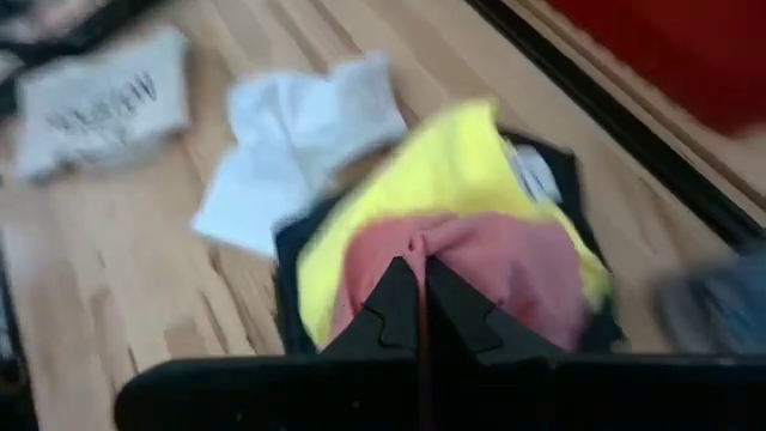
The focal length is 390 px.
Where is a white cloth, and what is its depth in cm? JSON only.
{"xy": [312, 120], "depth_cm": 43.3}
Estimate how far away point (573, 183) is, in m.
0.32
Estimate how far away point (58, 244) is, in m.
0.53
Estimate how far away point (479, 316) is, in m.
0.07
